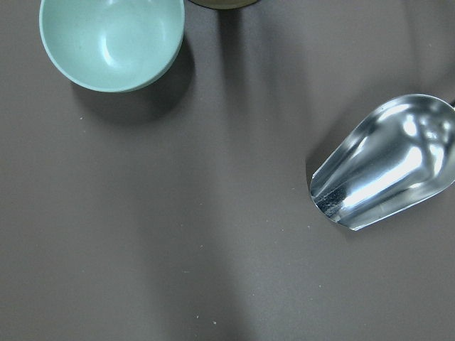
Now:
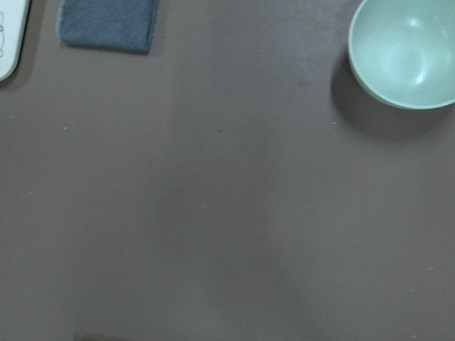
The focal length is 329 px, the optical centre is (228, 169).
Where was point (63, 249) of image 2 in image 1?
out of view
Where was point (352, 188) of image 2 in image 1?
[113, 183]
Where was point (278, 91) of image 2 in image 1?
[20, 97]
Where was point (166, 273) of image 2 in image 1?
out of view
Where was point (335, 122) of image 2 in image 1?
[83, 118]
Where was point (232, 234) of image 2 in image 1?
[6, 257]
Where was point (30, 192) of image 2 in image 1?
out of view
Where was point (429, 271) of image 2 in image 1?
[203, 249]
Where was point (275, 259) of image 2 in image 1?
[53, 273]
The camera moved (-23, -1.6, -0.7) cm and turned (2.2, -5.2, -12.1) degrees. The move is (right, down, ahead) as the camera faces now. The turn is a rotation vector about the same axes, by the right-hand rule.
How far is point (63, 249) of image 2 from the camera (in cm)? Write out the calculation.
Same point in image 1: out of view, so can't triangulate
Depth ≈ 40.9 cm
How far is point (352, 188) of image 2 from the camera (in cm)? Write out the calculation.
Same point in image 1: (113, 183)
Lens distortion: small
Without the rotation = (113, 183) rotated by (-2.2, 5.2, 12.1) degrees = (144, 174)
Shift in x = 144 − 352 = -208 px
Pixels from centre = 144 − 228 = -84 px
Depth = (focal length × move right − pixels from centre × move ahead) / shift = (329 × (-23) − (-84) × (-0.7)) / (-208) = (-7567 − 58.8) / (-208) = -7625.8 / (-208) = 36.7 cm
